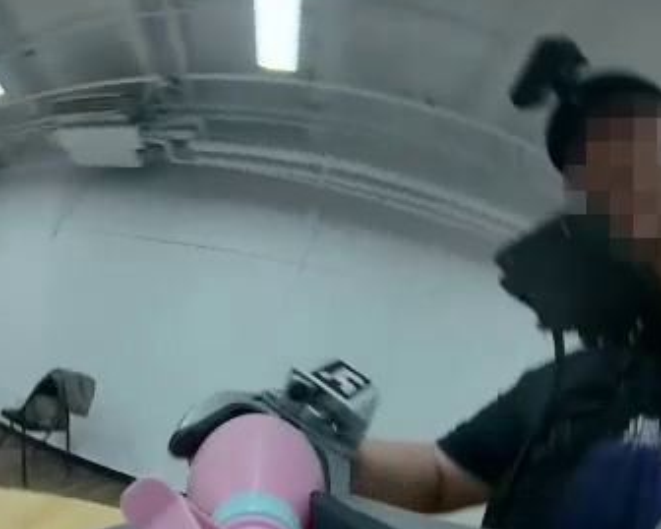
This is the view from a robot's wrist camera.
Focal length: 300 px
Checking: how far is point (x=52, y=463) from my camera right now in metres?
The depth is 1.48 meters.
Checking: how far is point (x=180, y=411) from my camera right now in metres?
The depth is 2.18 meters.
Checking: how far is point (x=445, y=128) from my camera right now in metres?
The depth is 3.38 meters.
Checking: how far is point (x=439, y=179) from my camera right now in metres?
The depth is 3.85 meters.
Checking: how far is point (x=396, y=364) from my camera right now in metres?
The depth is 2.73 meters.
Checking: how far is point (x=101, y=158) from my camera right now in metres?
The depth is 2.97 meters.
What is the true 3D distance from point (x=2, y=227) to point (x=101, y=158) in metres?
About 1.89 meters.
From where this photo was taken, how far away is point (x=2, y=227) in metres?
Somewhere near 2.73 meters.
